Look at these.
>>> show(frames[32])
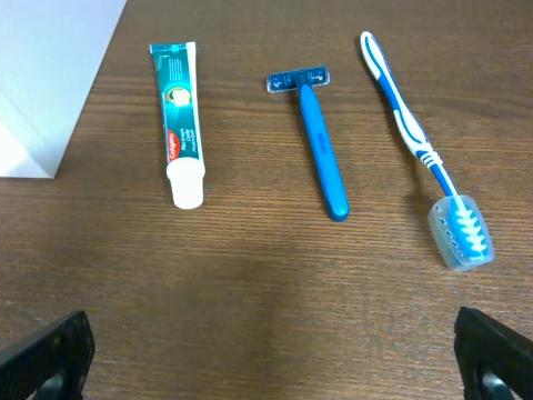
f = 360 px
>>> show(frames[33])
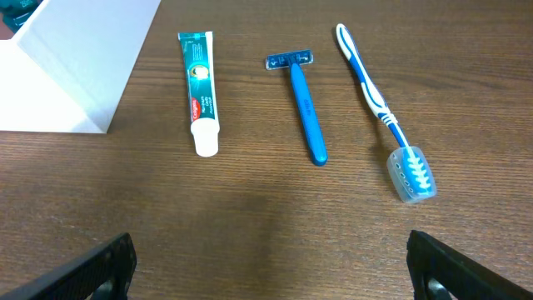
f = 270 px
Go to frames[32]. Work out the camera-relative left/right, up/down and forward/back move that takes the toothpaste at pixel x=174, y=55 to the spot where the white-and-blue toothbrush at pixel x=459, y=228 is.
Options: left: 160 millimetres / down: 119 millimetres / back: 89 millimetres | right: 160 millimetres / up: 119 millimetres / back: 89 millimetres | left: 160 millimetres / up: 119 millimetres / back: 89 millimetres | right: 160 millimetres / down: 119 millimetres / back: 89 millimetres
right: 160 millimetres / down: 119 millimetres / back: 89 millimetres
